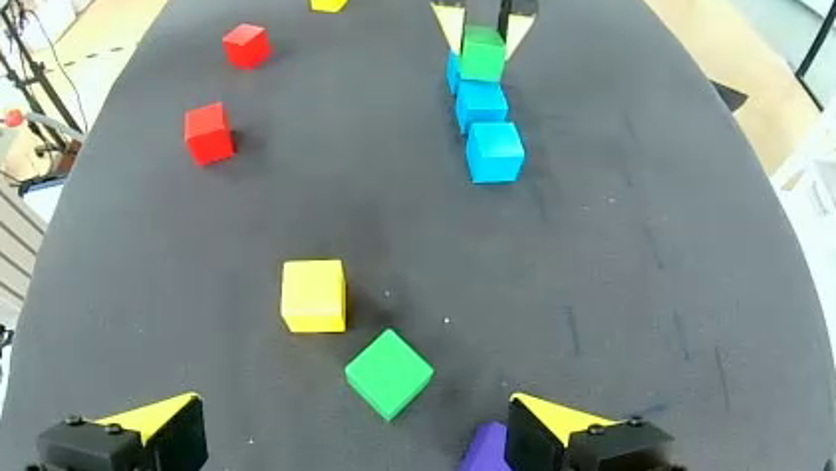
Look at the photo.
Q: If this photo were flipped left to right, would the blue cube near (497, 150) appear to the left or right of the yellow cube near (310, 283)?
A: Left
Q: Sweeping upward from the bottom border of the picture, would the blue cube near (497, 150) be reached after the yellow cube near (310, 283)?
A: Yes
Q: Were the blue cube near (497, 150) swapped with the yellow cube near (310, 283), would the blue cube near (497, 150) move toward the right side of the frame?
A: No
